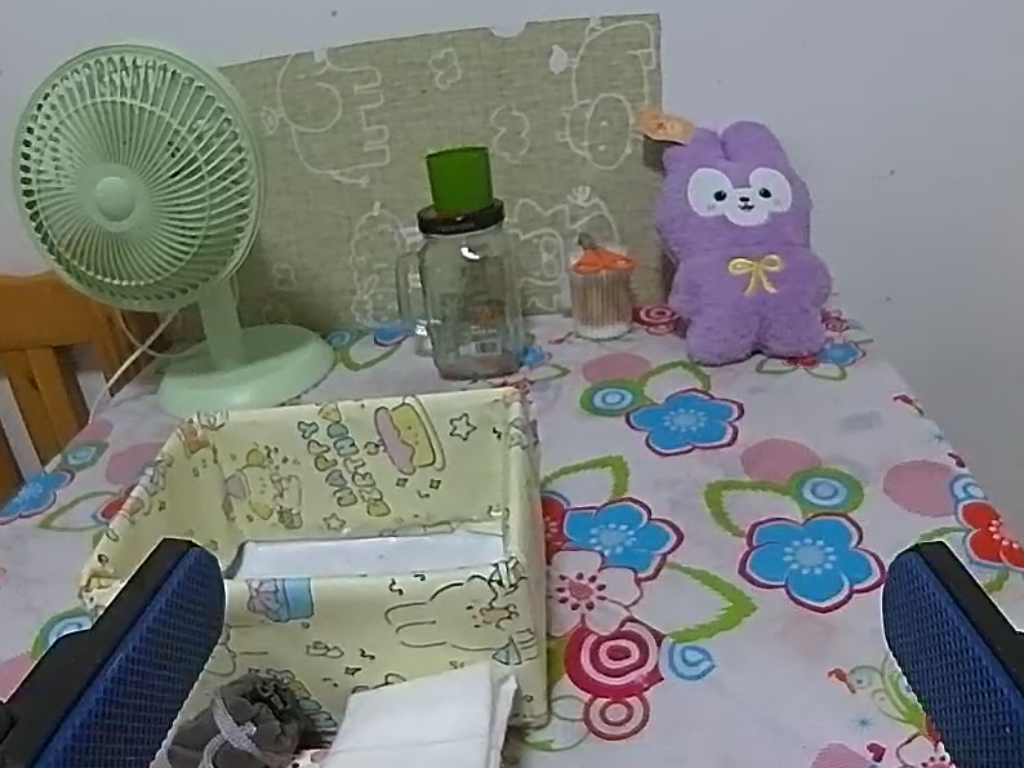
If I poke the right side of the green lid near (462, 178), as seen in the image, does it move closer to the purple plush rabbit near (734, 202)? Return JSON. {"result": "no"}
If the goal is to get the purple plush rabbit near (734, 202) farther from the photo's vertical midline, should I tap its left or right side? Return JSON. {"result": "left"}
